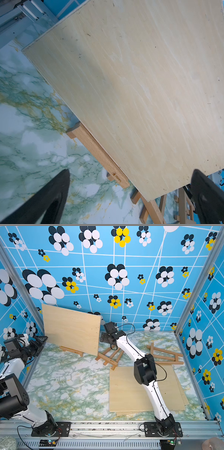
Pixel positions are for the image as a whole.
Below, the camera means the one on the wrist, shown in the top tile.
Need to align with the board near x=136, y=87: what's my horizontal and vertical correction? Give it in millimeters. Go 16mm to the right and 14mm up.
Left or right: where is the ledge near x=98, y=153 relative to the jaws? The answer is left.
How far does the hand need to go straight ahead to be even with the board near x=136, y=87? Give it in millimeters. Close to 152mm.
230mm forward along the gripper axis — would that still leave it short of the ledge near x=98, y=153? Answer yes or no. no
